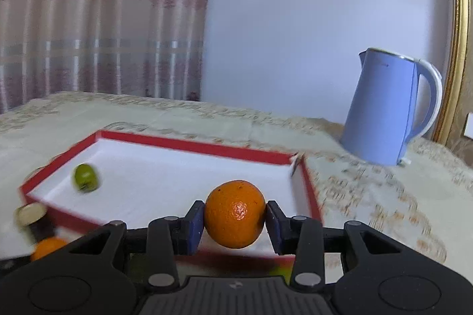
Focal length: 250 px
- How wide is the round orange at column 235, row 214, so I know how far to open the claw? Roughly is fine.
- Probably around 0.03 meters.
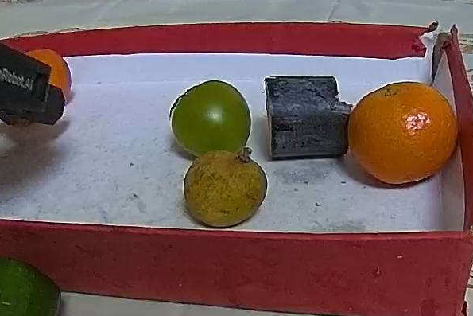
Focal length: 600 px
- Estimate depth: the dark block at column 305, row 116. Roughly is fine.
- About 0.24 meters from the camera.
